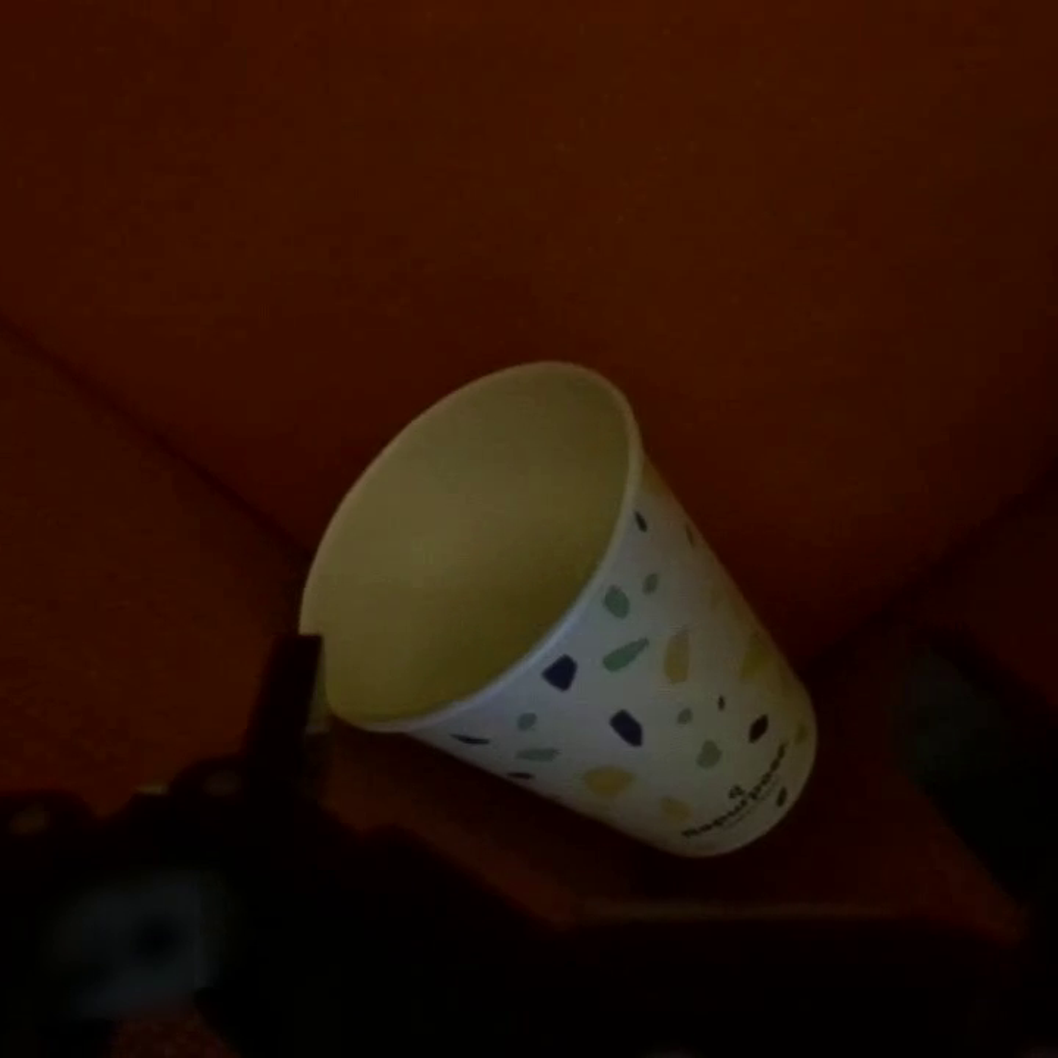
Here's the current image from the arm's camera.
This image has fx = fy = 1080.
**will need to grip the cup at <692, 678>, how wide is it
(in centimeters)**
Something like 7.5 cm.

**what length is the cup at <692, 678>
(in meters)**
It's about 0.120 m long.

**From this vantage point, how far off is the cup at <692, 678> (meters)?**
Estimated at 0.224 m.

